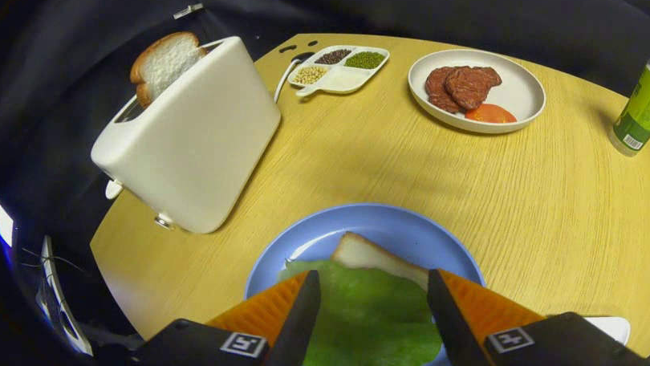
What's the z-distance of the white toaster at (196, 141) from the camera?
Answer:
23.9 centimeters.
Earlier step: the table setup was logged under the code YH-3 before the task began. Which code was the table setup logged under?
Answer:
The table setup was logged under the code YH-3.
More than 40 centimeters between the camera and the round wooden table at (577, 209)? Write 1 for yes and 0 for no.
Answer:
0
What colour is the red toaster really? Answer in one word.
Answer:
White
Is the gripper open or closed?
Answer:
Partly closed, fingers still apart
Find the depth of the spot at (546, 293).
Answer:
15.4 centimeters or so.
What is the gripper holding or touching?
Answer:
It is holding a green, leafy piece that looks like lettuce.
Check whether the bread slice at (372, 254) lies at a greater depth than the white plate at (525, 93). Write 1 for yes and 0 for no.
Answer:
0
